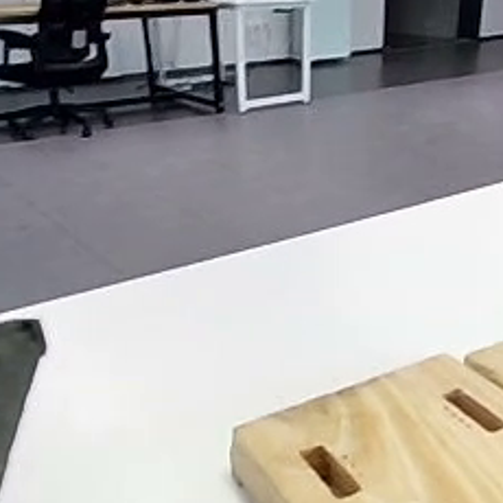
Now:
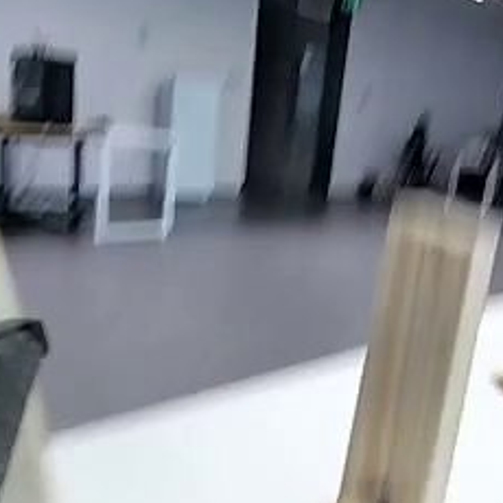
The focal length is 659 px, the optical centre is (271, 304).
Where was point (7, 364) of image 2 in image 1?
on the gripper
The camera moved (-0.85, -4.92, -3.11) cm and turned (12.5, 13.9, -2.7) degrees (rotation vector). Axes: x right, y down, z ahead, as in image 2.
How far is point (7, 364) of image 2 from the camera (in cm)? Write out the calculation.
Match in image 1: it moves with the camera, so can't triangulate
Depth by eye ≈ 8.9 cm
